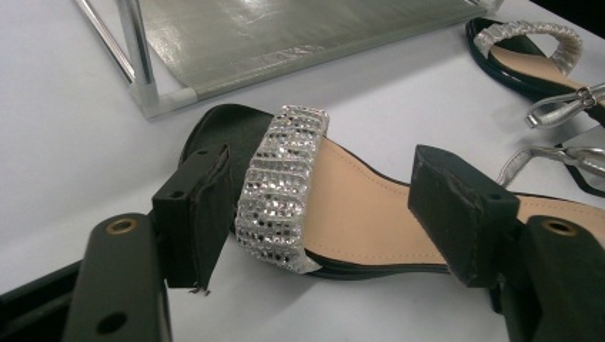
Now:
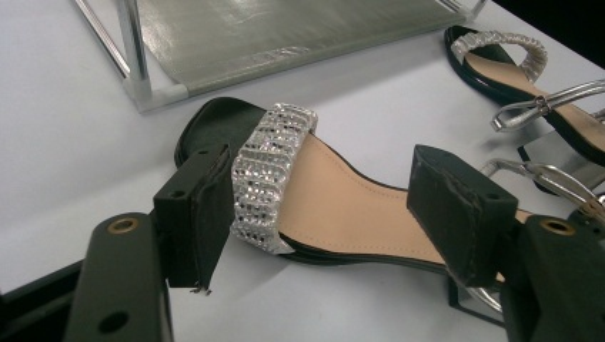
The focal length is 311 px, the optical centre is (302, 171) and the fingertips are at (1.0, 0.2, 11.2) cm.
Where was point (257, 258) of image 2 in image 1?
[283, 280]
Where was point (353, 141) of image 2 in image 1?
[374, 143]
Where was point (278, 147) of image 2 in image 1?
[294, 153]
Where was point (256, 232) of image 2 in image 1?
[279, 252]
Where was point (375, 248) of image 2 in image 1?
[412, 257]
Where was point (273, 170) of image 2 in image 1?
[291, 179]
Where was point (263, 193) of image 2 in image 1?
[283, 206]
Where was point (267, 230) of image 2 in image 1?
[292, 248]
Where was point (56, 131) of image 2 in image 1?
[59, 141]
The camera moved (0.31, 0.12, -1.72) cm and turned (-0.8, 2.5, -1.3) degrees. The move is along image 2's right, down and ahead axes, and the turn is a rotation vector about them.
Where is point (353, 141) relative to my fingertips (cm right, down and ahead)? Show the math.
Match in image 1: (374, 143)
Lens distortion: small
Corrected for the turn = (374, 143) rotated by (0.8, -2.5, 1.3) degrees = (361, 140)
Parallax in x = 361 - 353 = 8 px, too small to triangulate
Depth: about 24.7 cm
Right of the camera = (x - centre x) * depth / focal length = (353 - 302) * 24.7 / 311 = 4.1 cm
Down from the camera = (y - centre y) * depth / focal length = (141 - 171) * 24.7 / 311 = -2.4 cm
From the fingertips = (right, down, depth) - fingertips = (4.1, -2.4, 24.7) - (1.0, 0.2, 11.2) = (3.1, -2.6, 13.5) cm
Would closing now pinch that exact spot? no
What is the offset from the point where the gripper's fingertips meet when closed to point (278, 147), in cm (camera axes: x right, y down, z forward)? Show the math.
Match in image 1: (294, 153)
Lens distortion: small
Corrected for the turn = (294, 153) rotated by (0.8, -2.5, 1.3) degrees = (281, 148)
Parallax in x = 281 - 278 = 3 px, too small to triangulate
Depth: about 17.6 cm
Right of the camera = (x - centre x) * depth / focal length = (278 - 302) * 17.6 / 311 = -1.4 cm
Down from the camera = (y - centre y) * depth / focal length = (147 - 171) * 17.6 / 311 = -1.4 cm
From the fingertips = (right, down, depth) - fingertips = (-1.4, -1.4, 17.6) - (1.0, 0.2, 11.2) = (-2.4, -1.6, 6.4) cm
Would closing now pinch that exact spot? no
